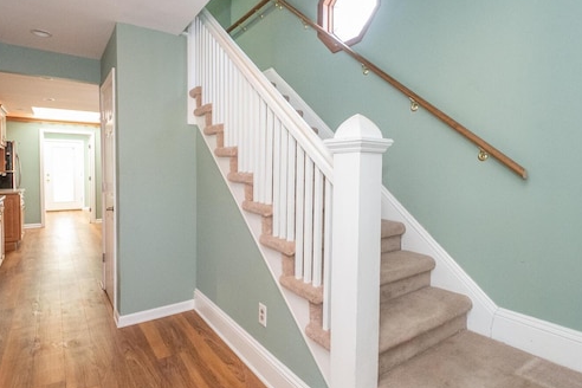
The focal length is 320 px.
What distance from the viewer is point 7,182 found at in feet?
16.4

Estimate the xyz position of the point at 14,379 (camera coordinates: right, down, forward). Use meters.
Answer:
(-1.66, 1.11, 1.85)

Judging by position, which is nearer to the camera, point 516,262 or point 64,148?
point 516,262

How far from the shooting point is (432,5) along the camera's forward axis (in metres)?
2.06

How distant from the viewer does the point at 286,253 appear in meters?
1.68

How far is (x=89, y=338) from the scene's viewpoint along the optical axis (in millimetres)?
2338

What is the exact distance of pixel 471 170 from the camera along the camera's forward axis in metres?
1.91

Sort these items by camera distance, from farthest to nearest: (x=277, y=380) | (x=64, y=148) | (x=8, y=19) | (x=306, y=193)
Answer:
(x=64, y=148) → (x=8, y=19) → (x=277, y=380) → (x=306, y=193)

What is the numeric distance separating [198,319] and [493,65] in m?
2.71

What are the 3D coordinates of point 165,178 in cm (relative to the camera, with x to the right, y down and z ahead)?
(-108, -14, 267)

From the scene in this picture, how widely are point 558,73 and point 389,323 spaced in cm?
142

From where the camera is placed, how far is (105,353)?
7.11 feet

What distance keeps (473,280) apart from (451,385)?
684 millimetres

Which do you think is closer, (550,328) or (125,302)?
(550,328)

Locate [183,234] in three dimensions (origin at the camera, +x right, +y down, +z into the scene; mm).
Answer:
(-955, 358, 2805)

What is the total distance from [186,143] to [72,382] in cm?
184

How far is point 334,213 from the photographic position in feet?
4.37

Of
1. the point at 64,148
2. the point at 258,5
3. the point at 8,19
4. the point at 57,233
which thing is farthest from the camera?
the point at 64,148

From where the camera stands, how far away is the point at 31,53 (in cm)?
282

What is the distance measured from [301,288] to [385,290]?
1.70 feet

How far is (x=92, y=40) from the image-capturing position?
2.69m

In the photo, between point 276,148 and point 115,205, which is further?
point 115,205

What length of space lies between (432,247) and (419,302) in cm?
39
